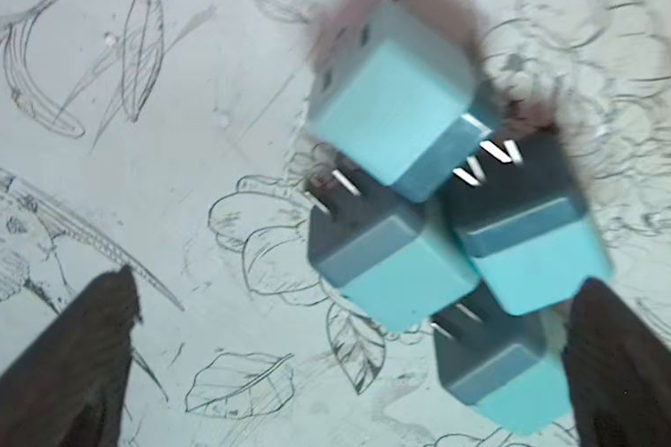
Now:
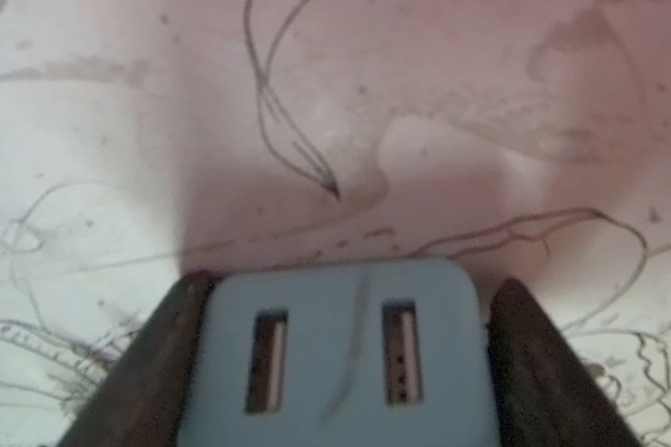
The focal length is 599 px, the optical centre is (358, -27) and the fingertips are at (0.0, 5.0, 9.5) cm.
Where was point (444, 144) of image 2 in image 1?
out of view
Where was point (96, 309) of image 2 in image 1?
[270, 148]
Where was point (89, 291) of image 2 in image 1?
[261, 137]
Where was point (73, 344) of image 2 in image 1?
[276, 180]
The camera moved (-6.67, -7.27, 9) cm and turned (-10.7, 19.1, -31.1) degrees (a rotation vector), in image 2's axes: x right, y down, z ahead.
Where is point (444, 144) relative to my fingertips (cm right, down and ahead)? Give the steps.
Same point in image 1: out of view, so can't triangulate
Depth ≈ 7.7 cm
Right of the camera = (x - centre x) · depth / focal length = (444 - 358) · 7.7 / 599 = 1.1 cm
Down from the camera = (y - centre y) · depth / focal length = (144 - (-27)) · 7.7 / 599 = 2.2 cm
Offset = (right, down, depth) - fingertips = (1.1, 2.2, 7.7) - (0.0, 5.0, 9.5) = (1.1, -2.8, -1.8) cm
Between the fingers? no
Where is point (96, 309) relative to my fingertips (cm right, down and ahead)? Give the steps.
Same point in image 1: (270, 148)
Lens distortion: small
Corrected for the turn = (270, 148) rotated by (10.7, -19.1, 31.1) degrees = (3, -83)
Shift in y = -83 - 309 = -392 px
Pixels from centre = -83 - (-27) = -56 px
Depth = (focal length · move down - pixels from centre · move ahead) / shift = (599 · (-7.27) - (-56) · 9) / (-392) = (-4354.73 - (-504)) / (-392) = -3850.73 / (-392) = 9.8 cm
Right of the camera ≈ -4.3 cm
Down from the camera ≈ 5.2 cm
Offset = (right, down, depth) - fingertips = (-4.3, 5.2, 9.8) - (0.0, 5.0, 9.5) = (-4.3, 0.2, 0.3) cm
Between the fingers? maybe
